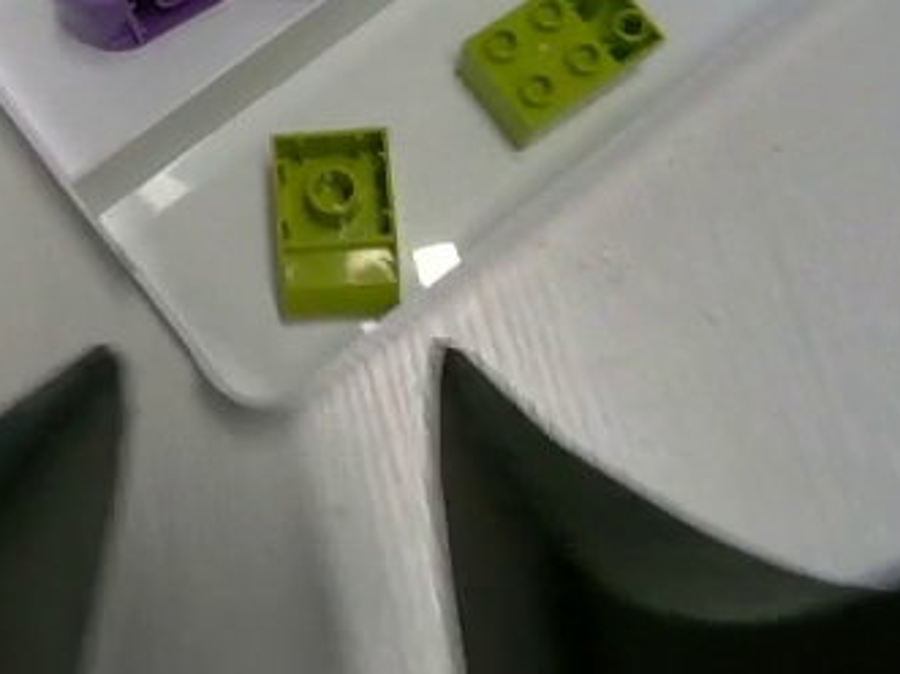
Suppose the yellow-green lego @ [335, 224] is centered in the frame; which way should the camera turn to center the studs-up yellow-green brick @ [547, 61] instead, right or left?
Right

Which way should I push the studs-up yellow-green brick @ [547, 61] to get it closer to the yellow-green lego @ [335, 224]: right or left, from the camera's view?
Left

Picture a shutter sliding down over the image from the top. Which gets covered first: the yellow-green lego @ [335, 224] or the studs-up yellow-green brick @ [547, 61]?
The studs-up yellow-green brick

In standard image coordinates, where y grows downward, which of the studs-up yellow-green brick @ [547, 61] or the yellow-green lego @ [335, 224] has the smaller y value?
The studs-up yellow-green brick

